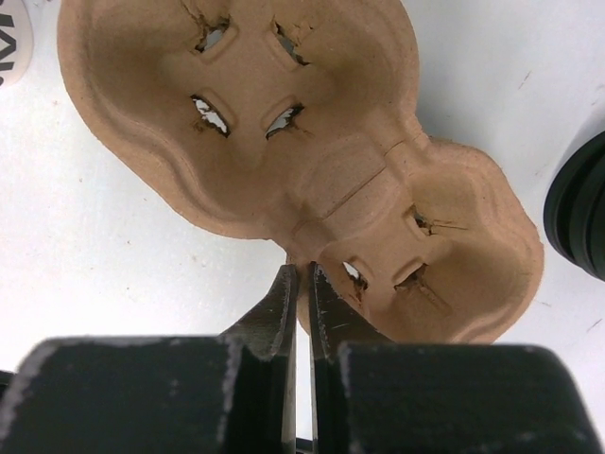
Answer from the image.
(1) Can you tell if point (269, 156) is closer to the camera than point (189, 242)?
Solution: Yes.
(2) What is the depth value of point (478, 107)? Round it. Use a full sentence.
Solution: The distance from the camera to point (478, 107) is 19 centimeters.
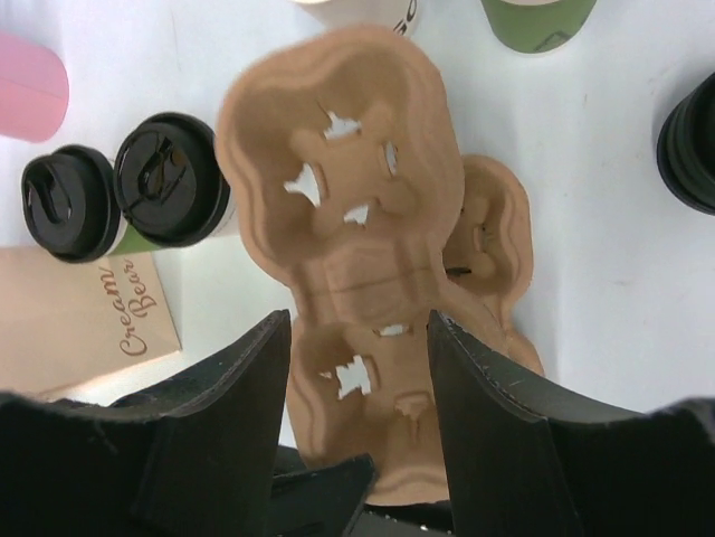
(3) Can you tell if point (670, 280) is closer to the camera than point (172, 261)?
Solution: Yes.
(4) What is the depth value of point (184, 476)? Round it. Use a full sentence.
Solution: The distance from the camera to point (184, 476) is 6 centimeters.
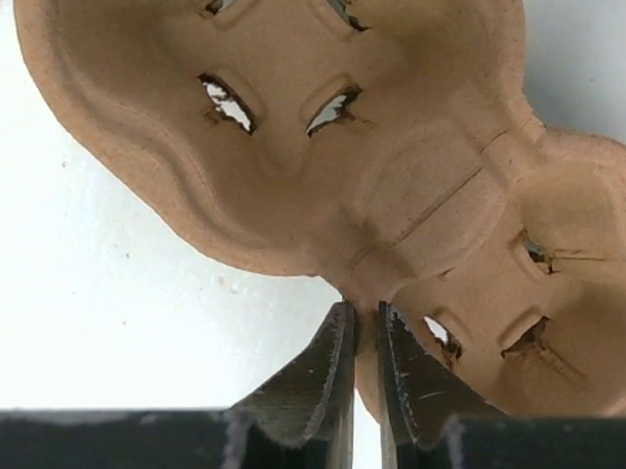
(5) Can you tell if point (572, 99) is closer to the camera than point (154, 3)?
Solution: No.
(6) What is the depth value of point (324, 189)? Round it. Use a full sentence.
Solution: The distance from the camera to point (324, 189) is 16 centimeters.
